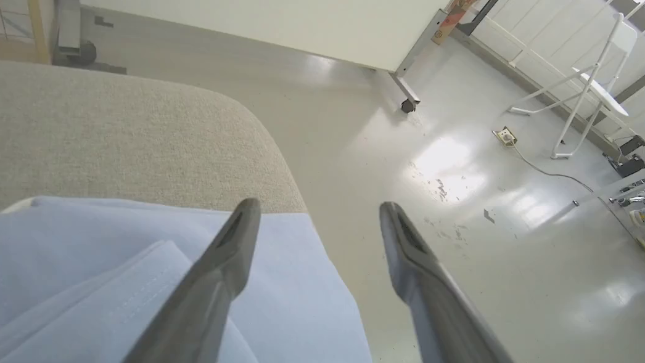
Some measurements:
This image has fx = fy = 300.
Operator: Depth-wise, which is further back, point (479, 220) or point (320, 65)? Tell me briefly.
Robot: It's point (320, 65).
Operator: which is deeper point (36, 4) or point (281, 211)
Tell me briefly.
Robot: My answer is point (36, 4).
Operator: What depth does the camera see point (18, 91) at? Tell me briefly.
Robot: Depth: 234 millimetres.
Operator: Find the distance between point (451, 170) and the camera. Tell me briefly.
Robot: It's 1315 millimetres away.
